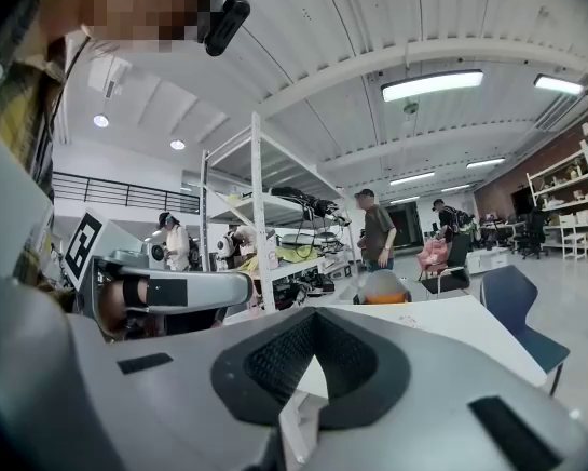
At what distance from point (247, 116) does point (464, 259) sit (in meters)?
2.971

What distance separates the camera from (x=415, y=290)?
8.131ft

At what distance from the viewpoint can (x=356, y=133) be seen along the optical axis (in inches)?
91.91

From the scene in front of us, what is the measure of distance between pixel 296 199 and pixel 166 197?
6810 mm

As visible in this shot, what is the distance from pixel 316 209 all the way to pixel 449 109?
2778 mm

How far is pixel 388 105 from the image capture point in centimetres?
163.6

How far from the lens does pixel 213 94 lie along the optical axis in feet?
4.033

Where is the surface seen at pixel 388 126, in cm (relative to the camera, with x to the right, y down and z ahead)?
(154.2, -181.7, 209.9)

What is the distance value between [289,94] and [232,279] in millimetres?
2038

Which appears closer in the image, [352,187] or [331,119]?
[331,119]

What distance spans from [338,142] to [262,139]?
7.188 feet

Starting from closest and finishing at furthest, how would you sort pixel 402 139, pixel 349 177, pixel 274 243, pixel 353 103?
1. pixel 274 243
2. pixel 353 103
3. pixel 402 139
4. pixel 349 177

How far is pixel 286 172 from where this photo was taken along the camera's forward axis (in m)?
1.469

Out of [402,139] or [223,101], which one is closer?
[223,101]

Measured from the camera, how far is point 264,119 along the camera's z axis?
1705mm

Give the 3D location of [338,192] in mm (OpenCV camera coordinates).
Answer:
(625, -610, 2208)

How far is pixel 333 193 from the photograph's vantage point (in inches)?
88.13

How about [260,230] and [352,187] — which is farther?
[352,187]

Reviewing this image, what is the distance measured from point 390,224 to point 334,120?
1.733m

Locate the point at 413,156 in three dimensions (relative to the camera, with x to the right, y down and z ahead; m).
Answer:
(2.782, -1.872, 2.957)

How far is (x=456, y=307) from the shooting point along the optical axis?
1.549 ft

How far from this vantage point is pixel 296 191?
1.334m

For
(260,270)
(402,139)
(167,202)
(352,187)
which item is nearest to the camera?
(260,270)
